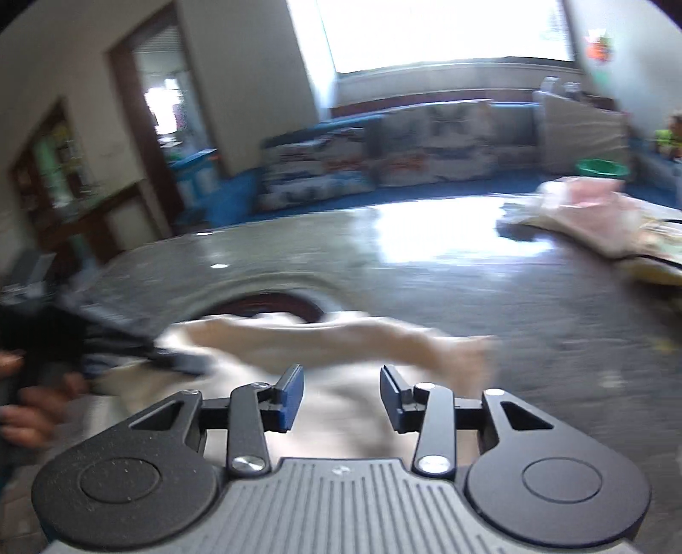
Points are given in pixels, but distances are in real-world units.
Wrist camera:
Operator: For the log: distance between pixel column 337, row 131 and pixel column 126, row 354? Answer in a sentence.
Robot: Measured point to point, pixel column 337, row 131 and pixel column 126, row 354 are 172.2 centimeters apart.
Operator: Tell me the distance from the camera to pixel column 598, row 190. Answer in a sentence.
Robot: The photo places pixel column 598, row 190 at a depth of 26.0 centimeters.
Operator: Say how far pixel column 570, row 424 is from pixel column 598, row 190. Answer in a sentence.
Robot: Measured point to point, pixel column 570, row 424 and pixel column 598, row 190 are 27.7 centimeters apart.
Operator: Please compare pixel column 281, row 254 and pixel column 337, row 131 and say which is nearer to the camera. Answer in a sentence.
Robot: Of pixel column 281, row 254 and pixel column 337, row 131, the shallower in depth is pixel column 281, row 254.
